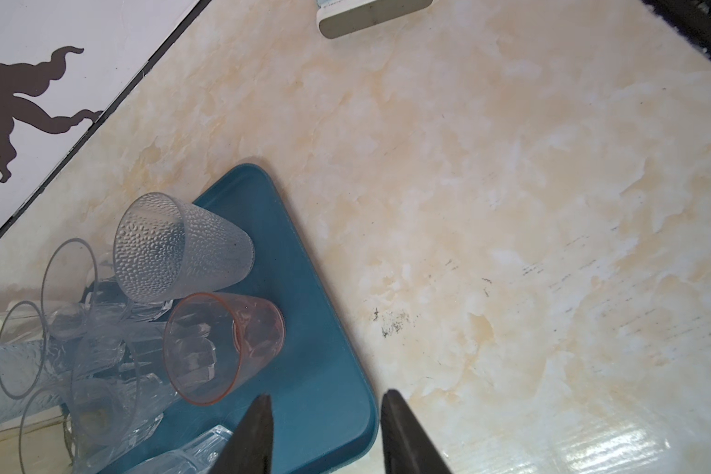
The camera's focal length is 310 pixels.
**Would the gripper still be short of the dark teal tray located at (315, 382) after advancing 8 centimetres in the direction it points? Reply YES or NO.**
YES

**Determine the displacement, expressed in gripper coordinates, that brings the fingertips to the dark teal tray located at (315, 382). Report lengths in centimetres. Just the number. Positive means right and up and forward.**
[-1.2, -14.5, 13.0]

